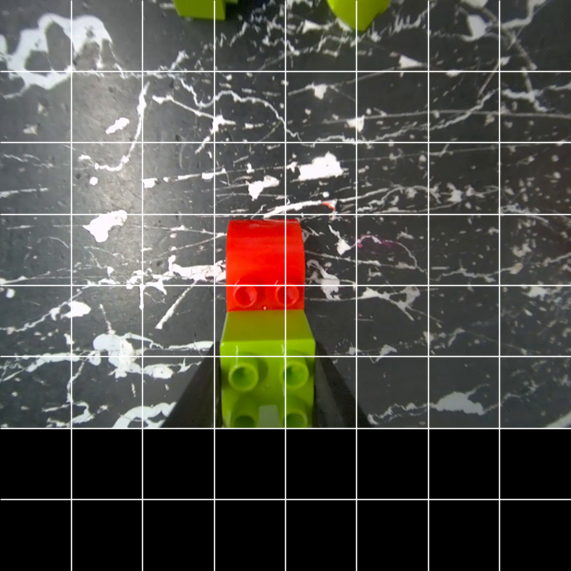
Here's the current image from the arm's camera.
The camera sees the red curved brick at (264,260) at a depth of 9 cm.
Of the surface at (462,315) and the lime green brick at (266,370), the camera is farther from the surface at (462,315).
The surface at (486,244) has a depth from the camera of 13 cm.
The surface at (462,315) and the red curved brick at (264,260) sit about 11 cm from each other.
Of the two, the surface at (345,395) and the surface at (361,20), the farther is the surface at (361,20).
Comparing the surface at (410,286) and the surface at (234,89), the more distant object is the surface at (410,286).
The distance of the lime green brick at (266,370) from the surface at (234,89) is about 10 cm.
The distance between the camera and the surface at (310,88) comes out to 11 cm.
